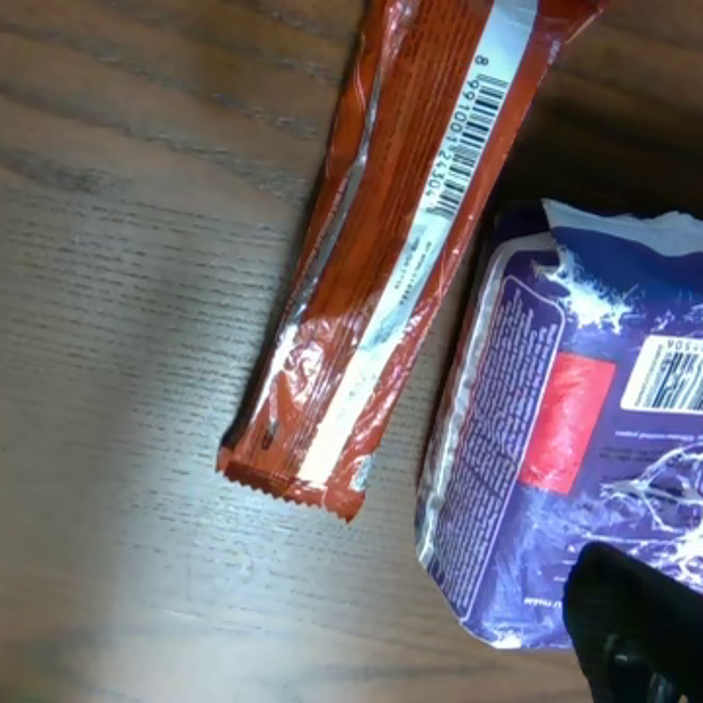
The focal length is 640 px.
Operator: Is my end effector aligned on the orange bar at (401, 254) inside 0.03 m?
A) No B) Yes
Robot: A
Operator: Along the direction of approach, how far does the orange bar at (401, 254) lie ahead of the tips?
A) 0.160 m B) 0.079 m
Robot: B
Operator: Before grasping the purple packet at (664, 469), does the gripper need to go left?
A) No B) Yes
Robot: A
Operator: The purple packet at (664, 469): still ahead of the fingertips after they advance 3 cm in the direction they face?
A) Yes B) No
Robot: A
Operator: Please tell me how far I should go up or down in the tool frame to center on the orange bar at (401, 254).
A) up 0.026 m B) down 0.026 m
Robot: A
